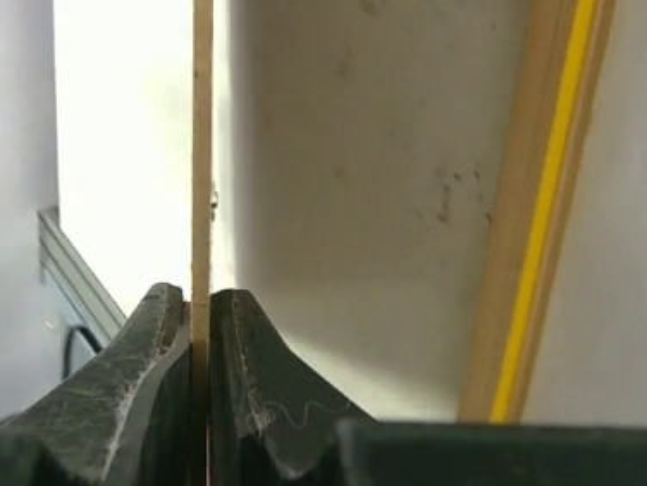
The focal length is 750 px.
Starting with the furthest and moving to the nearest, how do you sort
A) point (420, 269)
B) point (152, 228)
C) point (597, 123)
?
point (152, 228) > point (420, 269) > point (597, 123)

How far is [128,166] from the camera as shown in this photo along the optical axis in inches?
20.76

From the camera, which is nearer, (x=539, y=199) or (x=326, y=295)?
(x=539, y=199)

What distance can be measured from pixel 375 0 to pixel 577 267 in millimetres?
126

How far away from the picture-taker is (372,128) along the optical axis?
31.6 cm

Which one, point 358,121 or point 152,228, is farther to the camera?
point 152,228

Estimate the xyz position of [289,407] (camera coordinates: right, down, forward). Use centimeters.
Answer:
(-0.4, 1.8, 8.4)

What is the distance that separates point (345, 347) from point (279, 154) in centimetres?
9.9

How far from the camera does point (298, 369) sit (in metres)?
0.096

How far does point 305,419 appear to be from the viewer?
8.0 centimetres

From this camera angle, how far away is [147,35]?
457 millimetres

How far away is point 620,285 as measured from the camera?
0.804 ft

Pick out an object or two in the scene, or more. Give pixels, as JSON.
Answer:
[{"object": "thin board", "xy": [200, 50]}]

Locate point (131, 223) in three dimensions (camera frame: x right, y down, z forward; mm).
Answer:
(-145, -15, 549)

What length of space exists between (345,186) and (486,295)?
0.282 ft

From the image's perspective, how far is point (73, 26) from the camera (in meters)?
0.559

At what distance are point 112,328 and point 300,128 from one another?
1.118 ft

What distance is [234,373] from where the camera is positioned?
0.096 meters
